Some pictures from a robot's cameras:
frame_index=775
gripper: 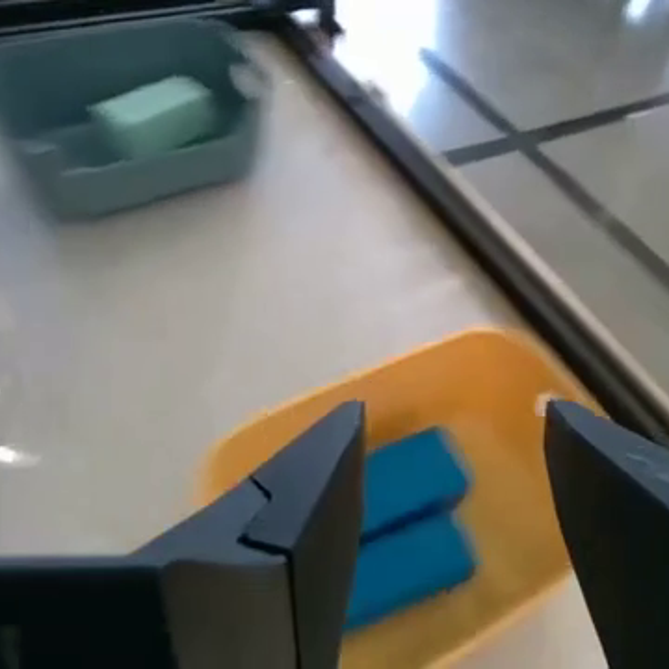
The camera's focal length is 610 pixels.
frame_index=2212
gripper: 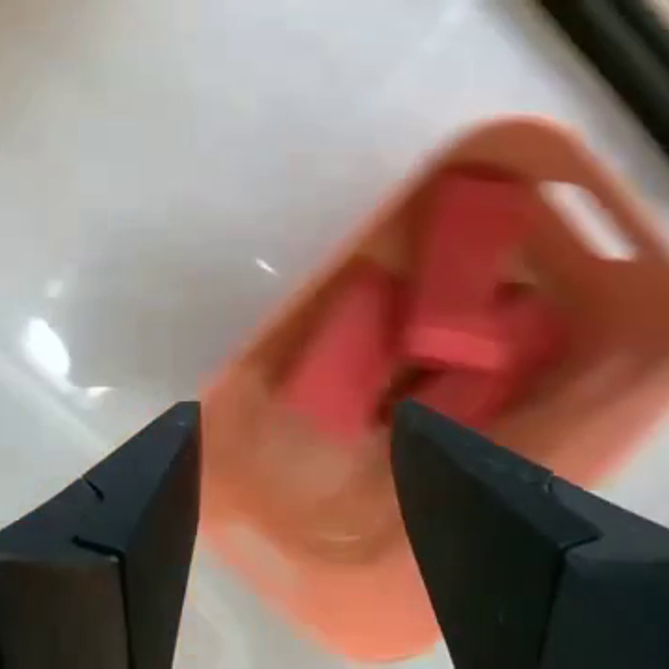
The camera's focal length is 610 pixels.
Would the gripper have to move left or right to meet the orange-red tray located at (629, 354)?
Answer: Right for the orange-red tray located at (629, 354).
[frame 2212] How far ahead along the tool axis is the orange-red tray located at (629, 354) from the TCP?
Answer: 3.4 in.
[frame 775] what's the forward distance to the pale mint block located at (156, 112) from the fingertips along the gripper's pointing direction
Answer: 11.6 in or so.
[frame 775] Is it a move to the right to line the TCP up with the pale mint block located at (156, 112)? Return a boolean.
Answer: false
